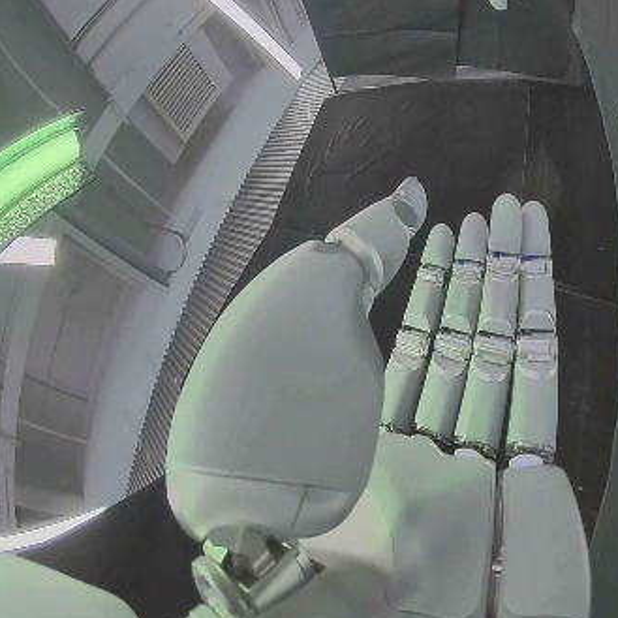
camera range to the surface at (243,277) ... 109.1 cm
estimated 3D distance, the surface at (397,21) to the surface at (149,209) ... 163.1 cm
range to the surface at (149,209) ... 146.6 cm
the surface at (397,21) depth from viewpoint ... 79.2 cm
range to the surface at (316,136) ... 118.0 cm
the surface at (168,305) depth estimate ... 126.7 cm
less depth (the surface at (571,423) vs the surface at (198,250)) ... The surface at (571,423)
d(the surface at (571,423), the surface at (198,250)) ... 156.0 cm
